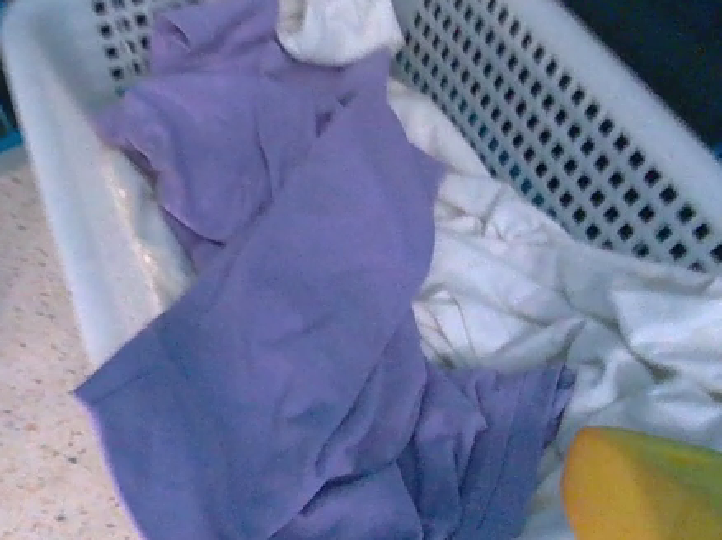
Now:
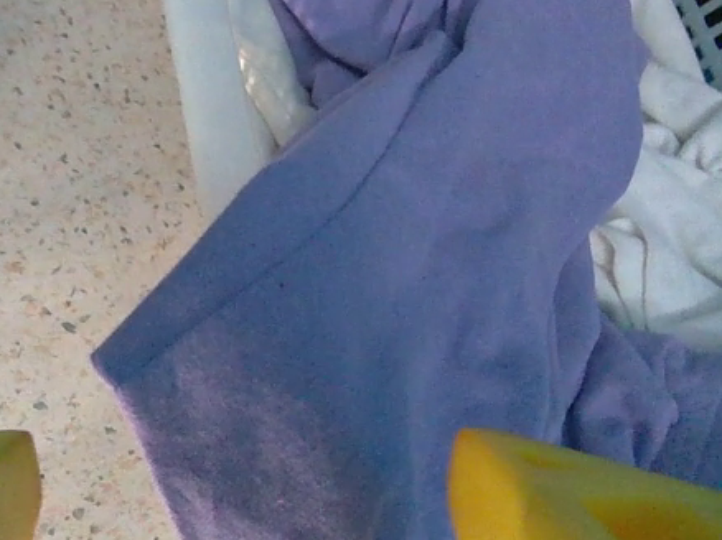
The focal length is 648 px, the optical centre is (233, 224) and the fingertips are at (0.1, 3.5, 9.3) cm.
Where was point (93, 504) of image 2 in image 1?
out of view
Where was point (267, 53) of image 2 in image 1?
[160, 246]
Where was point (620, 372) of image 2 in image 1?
[441, 402]
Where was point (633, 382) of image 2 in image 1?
[450, 406]
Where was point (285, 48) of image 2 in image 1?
[174, 240]
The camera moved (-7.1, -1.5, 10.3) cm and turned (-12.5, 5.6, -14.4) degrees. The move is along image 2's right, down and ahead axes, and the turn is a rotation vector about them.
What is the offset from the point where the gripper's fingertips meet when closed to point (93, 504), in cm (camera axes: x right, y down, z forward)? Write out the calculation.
Same point in image 1: out of view, so can't triangulate
Depth by eye: about 20.0 cm
Right of the camera: about -4.4 cm
Down from the camera: about 8.8 cm
From the fingertips = (right, down, depth) - fingertips = (-4.4, 8.8, 20.0) - (0.1, 3.5, 9.3) = (-4.5, 5.3, 10.7) cm
Between the fingers? no
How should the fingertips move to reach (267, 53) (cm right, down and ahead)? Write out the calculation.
Same point in image 1: (160, 246)
Lens distortion: small
With the camera's turn undone = (160, 246) rotated by (12.5, -5.6, 14.4) degrees = (108, 76)
Shift in x = 108 - 267 = -159 px
Pixels from centre = 108 - 233 = -125 px
Depth = (focal length * move right - pixels from centre * move ahead) / shift = (648 * (-7.1) - (-125) * 10.3) / (-159) = (-4600.8 - (-1287.5)) / (-159) = -3313.3 / (-159) = 20.8 cm
Right of the camera = (x - centre x) * depth / focal length = (267 - 233) * 20.8 / 648 = 1.1 cm
Down from the camera = (y - centre y) * depth / focal length = (53 - 224) * 20.8 / 648 = -5.5 cm
From the fingertips = (right, down, depth) - fingertips = (1.1, -5.5, 20.8) - (0.1, 3.5, 9.3) = (1.0, -9.0, 11.5) cm
Between the fingers? no
